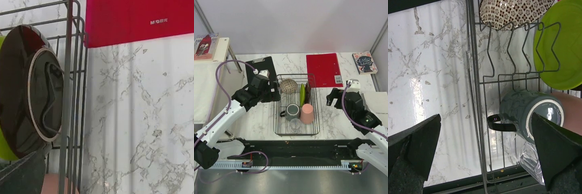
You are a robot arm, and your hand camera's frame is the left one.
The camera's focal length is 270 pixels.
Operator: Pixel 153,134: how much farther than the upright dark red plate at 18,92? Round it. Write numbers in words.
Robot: Three inches
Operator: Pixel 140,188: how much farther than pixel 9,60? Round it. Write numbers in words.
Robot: Two inches
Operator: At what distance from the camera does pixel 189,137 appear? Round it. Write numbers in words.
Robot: Thirteen inches
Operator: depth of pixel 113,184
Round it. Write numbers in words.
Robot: Thirteen inches
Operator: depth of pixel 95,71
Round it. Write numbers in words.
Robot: Sixteen inches
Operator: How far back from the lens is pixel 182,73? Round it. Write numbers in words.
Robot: Fourteen inches
